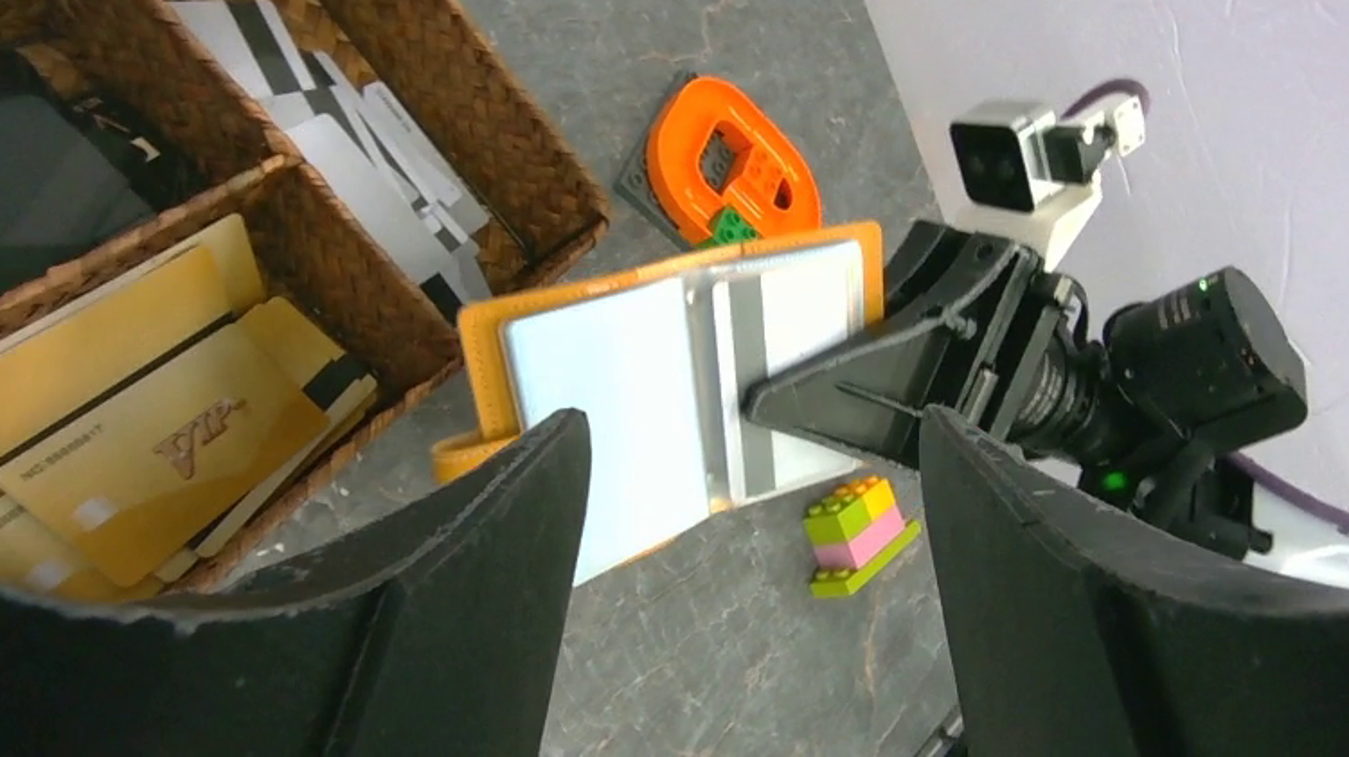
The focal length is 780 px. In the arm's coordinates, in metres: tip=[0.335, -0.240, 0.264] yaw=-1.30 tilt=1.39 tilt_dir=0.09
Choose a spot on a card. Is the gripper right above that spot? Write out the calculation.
Card: pixel (148, 461)
Where the gripper would land: (340, 564)
Gap right in the picture ≈ -0.071 m
Gap up in the picture ≈ 0.028 m
Picture right, in the arm's axes = (cos(yaw), sin(yaw)) = (cos(-1.30), sin(-1.30)) = (0.267, -0.964)
Picture up, in the arm's axes = (-sin(yaw), cos(yaw)) = (0.964, 0.267)
Move = gap right · picture right + gap up · picture up = -0.071 · (0.267, -0.964) + 0.028 · (0.964, 0.267) = (0.008, 0.076) m
New position = tip + move = (0.335, -0.240) + (0.008, 0.076) = (0.343, -0.164) m
Length of the move = √(0.008² + 0.076²) = 0.076 m
Lined up (within 0.02 m)? 0.076 ≥ 0.02, so no
